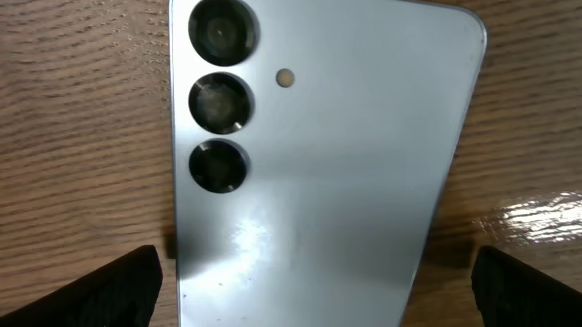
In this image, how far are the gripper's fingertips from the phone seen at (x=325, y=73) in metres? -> 0.055 m.
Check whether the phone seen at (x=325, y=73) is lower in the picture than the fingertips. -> No.
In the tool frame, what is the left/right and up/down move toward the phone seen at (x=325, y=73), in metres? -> 0.002 m right and 0.054 m up.
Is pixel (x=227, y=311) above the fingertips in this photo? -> No.
